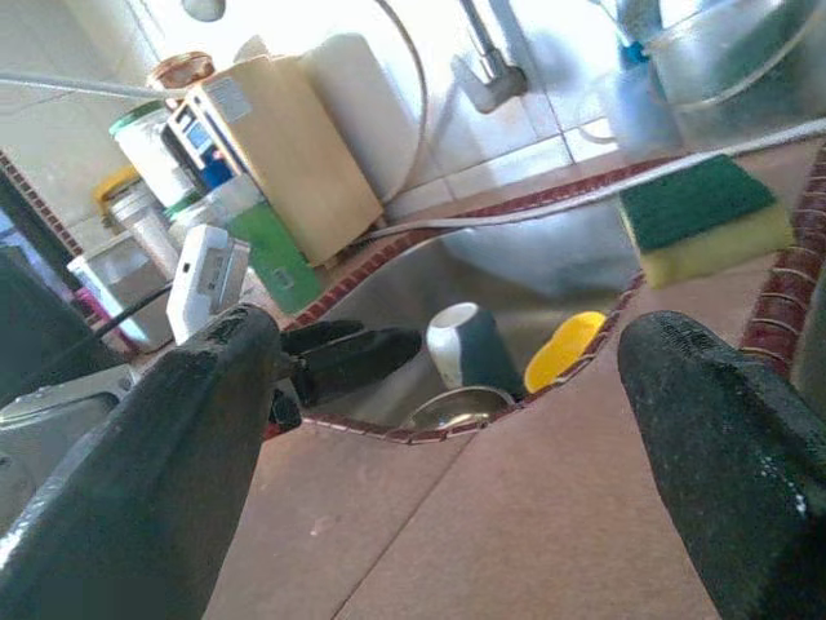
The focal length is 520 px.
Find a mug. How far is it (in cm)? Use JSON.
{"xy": [466, 345], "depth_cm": 52.6}
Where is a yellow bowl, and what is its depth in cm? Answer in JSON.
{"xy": [574, 335], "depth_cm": 47.6}
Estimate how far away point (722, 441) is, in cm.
6.8
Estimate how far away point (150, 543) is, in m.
0.056
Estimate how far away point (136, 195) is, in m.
1.057
